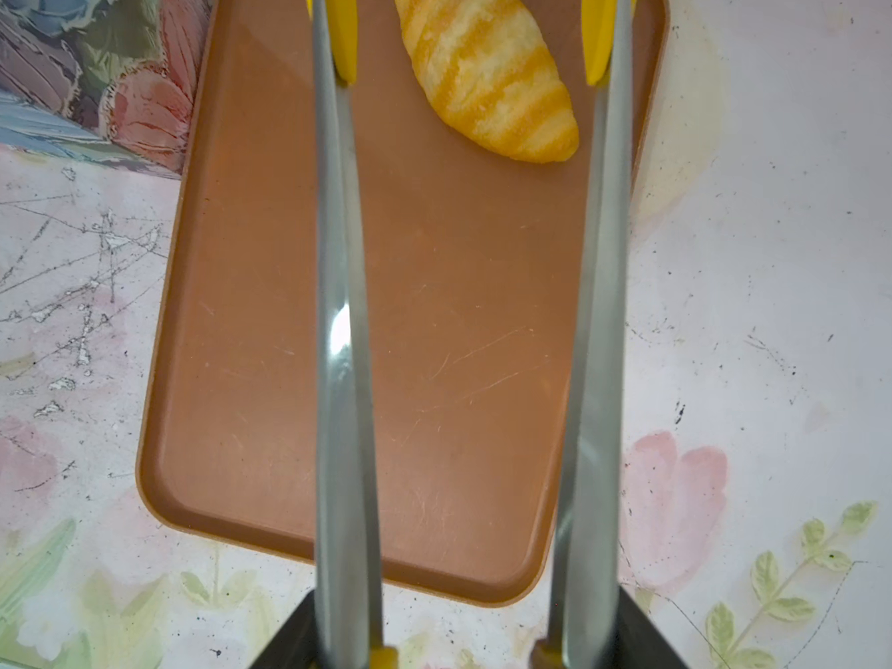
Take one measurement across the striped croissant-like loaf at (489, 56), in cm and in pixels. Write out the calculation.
True size ≈ 6.9 cm
Edges: (421, 88), (541, 33)
Apparent size = √((541 − 421)² + (88 − 33)²) = 132 px
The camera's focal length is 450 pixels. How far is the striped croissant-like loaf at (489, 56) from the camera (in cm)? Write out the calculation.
Distance from the camera = focal length × true size ÷ apparent size = 450 × 6.9 ÷ 132 = 23.5 cm
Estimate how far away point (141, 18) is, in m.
0.222
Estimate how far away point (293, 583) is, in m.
0.304
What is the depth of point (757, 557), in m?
0.295
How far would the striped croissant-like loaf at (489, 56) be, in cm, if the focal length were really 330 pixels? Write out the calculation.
Distance from the camera = focal length × true size ÷ apparent size = 330 × 6.9 ÷ 132 = 17.2 cm
